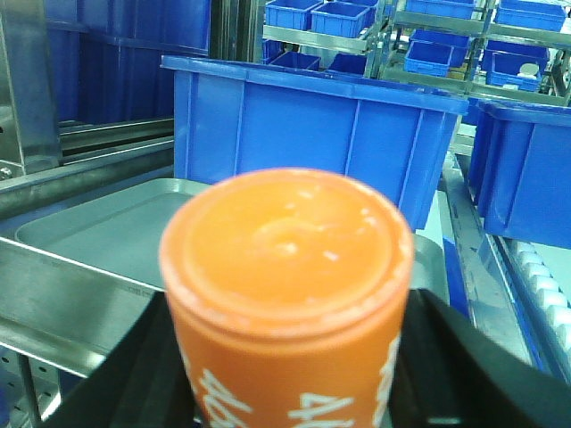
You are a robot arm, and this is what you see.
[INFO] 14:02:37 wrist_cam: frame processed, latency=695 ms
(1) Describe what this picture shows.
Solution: A dark gripper holds an orange cylinder-like object with white markings in front of a shallow grey tray, with blue bins and metal shelving behind.
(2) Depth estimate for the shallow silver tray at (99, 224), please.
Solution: Depth: 44cm.
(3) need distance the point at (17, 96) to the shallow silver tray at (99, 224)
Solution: Roughly 15cm.
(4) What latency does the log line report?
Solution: 695 ms
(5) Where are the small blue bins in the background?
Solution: On the metal shelves
